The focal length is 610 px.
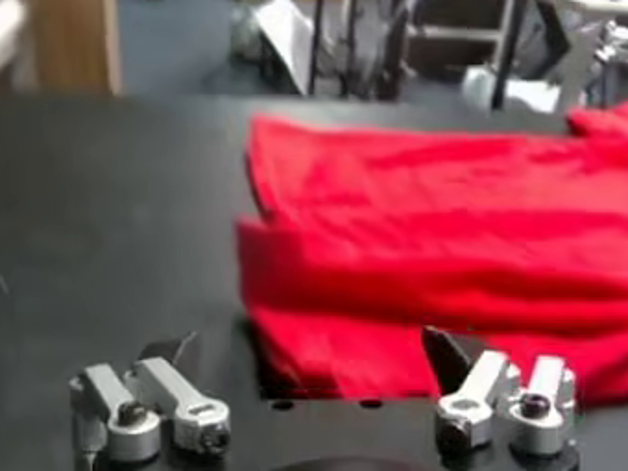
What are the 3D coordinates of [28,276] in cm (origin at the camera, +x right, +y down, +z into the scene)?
(-13.9, 2.0, 29.2)

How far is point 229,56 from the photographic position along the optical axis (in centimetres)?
380.0

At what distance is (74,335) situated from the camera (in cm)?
26.0

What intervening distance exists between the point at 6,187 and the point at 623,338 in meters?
0.35

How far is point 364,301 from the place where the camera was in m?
0.28

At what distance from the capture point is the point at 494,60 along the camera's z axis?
380.0cm

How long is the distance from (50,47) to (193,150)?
725mm

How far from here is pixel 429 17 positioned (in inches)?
153.80

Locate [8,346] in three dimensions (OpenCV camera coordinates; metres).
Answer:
(-0.127, 0.046, 0.250)

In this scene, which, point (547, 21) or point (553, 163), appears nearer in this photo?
point (553, 163)

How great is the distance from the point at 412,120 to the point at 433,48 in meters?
3.60

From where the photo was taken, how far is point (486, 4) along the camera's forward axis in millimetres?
3787

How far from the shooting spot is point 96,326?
0.877 ft

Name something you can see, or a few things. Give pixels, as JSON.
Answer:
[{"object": "red T-shirt", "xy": [531, 253]}]

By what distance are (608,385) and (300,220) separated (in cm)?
17.5

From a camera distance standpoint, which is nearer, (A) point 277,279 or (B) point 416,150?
(A) point 277,279

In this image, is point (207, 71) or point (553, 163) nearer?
point (553, 163)

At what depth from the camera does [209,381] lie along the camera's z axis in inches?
9.72
